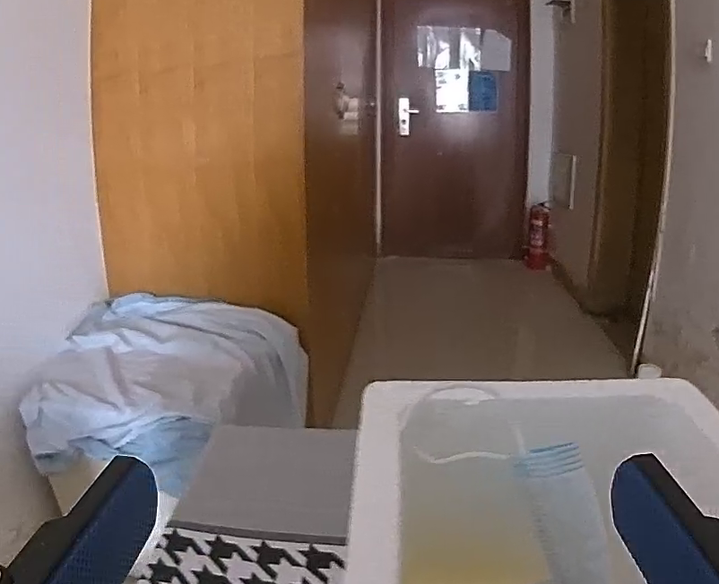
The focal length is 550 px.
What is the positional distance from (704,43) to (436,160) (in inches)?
91.85

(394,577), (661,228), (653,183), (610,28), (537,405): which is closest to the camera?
(394,577)

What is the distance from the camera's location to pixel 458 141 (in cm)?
366.1

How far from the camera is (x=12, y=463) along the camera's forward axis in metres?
1.006

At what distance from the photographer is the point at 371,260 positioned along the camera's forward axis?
11.026ft

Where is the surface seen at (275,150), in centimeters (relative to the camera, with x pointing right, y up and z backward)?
(-20.6, 34.6, -130.7)

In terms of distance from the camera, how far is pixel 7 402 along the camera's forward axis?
1.015 metres

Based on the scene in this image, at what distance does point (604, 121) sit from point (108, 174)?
90.36 inches

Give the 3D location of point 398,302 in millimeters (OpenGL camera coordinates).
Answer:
(216, -58, -3063)

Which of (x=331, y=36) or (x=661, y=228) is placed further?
(x=661, y=228)

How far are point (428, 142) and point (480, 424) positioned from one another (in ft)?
11.855

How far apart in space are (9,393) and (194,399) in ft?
1.468

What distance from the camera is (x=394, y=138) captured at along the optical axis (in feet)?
12.122

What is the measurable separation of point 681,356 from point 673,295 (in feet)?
0.800

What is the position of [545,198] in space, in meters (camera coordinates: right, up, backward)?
(1.312, 0.666, -3.720)

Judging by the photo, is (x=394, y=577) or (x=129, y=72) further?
(x=129, y=72)

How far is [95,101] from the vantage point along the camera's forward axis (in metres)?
1.299

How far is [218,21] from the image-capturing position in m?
1.213

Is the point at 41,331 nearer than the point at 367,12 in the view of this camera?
Yes

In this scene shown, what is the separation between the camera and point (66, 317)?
1.258m

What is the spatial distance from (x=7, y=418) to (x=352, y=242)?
1.639 meters

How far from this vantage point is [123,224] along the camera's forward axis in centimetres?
140.5

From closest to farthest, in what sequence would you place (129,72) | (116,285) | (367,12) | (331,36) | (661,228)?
(129,72) < (116,285) < (331,36) < (661,228) < (367,12)
